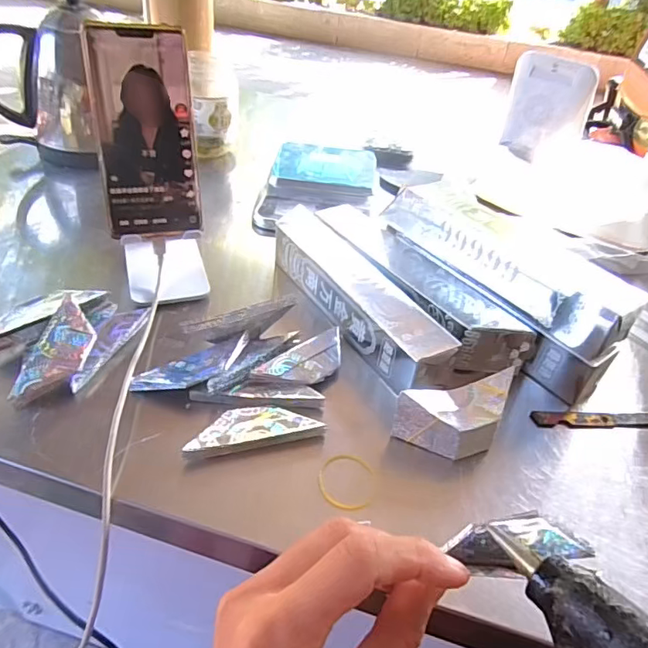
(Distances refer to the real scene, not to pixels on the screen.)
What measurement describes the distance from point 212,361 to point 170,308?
8.9 centimetres

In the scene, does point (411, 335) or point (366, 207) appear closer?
point (411, 335)

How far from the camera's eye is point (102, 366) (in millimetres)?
357

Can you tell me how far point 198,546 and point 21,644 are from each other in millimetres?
428

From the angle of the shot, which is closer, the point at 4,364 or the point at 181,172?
the point at 4,364

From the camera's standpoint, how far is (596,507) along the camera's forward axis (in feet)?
1.013

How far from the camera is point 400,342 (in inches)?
13.60

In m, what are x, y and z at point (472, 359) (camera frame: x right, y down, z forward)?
(0.112, 0.027, 0.376)

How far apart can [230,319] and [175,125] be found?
0.529 ft

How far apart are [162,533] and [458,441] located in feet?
0.609

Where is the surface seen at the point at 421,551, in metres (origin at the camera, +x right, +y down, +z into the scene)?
(0.036, 0.083, 0.182)

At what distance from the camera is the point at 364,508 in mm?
292

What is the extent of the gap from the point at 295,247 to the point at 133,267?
0.465 feet

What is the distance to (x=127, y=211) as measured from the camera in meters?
0.397

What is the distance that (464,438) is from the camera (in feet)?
1.034

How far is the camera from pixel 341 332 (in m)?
0.398

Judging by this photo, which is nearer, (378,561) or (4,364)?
(378,561)

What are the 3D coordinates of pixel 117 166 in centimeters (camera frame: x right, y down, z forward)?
(-16.0, -12.2, 38.9)

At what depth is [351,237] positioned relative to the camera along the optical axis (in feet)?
1.522

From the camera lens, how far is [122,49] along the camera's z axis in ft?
1.204

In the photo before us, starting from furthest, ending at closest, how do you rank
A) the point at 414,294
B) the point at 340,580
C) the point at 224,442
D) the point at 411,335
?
the point at 414,294 > the point at 411,335 > the point at 224,442 > the point at 340,580

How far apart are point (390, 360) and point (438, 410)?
5.8 centimetres

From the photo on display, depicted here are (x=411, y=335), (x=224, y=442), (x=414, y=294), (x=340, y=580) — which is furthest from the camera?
(x=414, y=294)
